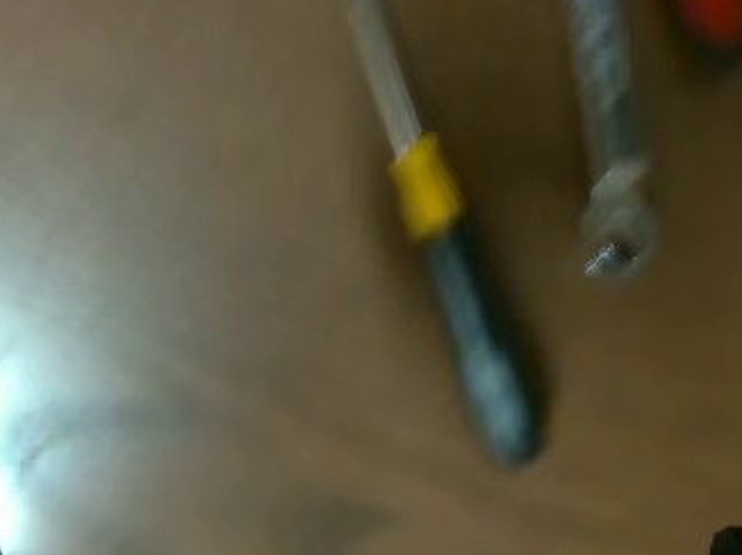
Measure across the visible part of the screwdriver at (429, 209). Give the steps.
Actual size ~ 14.1 cm
Edge pixels: (351, 6), (527, 460)
Size in pixels = sqrt((527 - 351)**2 + (460 - 6)**2) = 487 px
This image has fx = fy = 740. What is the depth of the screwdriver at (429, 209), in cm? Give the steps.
Depth = focal length * actual size / size in pixels = 740 * 14.1 / 487 = 21.4 cm
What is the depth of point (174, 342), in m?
0.222
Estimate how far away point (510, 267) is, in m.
0.226
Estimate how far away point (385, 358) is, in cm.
22.8
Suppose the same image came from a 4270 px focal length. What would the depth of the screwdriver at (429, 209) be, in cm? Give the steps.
Depth = focal length * actual size / size in pixels = 4270 * 14.1 / 487 = 123.6 cm
